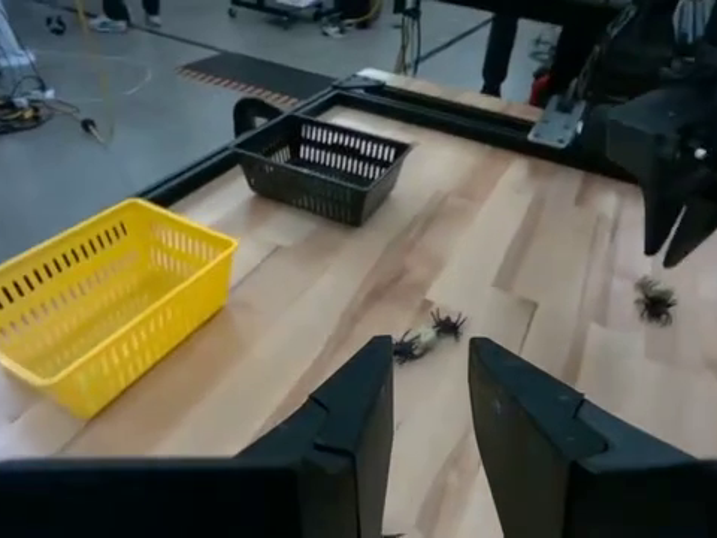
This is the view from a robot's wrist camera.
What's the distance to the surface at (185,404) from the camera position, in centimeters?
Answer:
31.6 centimeters.
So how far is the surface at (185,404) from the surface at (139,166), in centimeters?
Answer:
215.8 centimeters.
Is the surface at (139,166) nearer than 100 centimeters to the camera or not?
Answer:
No.
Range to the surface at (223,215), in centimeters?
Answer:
48.3 centimeters.
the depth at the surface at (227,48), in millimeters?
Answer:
3565 millimeters.
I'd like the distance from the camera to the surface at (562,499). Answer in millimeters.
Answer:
60 millimeters.
